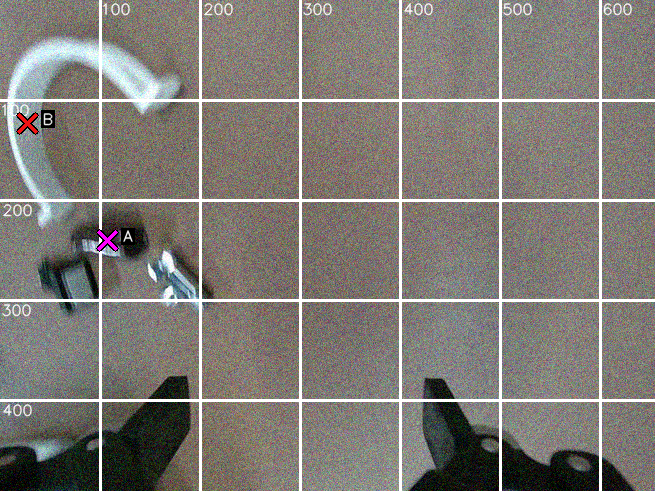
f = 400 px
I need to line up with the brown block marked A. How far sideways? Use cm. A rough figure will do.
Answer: 18 cm to the left.
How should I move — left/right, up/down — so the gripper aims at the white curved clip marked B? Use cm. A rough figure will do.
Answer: 25 cm to the left, 16 cm up.
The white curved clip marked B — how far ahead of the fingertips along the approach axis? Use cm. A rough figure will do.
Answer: About 19 cm.
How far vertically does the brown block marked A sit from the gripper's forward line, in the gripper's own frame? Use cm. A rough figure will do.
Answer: 5 cm up.
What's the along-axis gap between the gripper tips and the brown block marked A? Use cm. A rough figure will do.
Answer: About 18 cm.
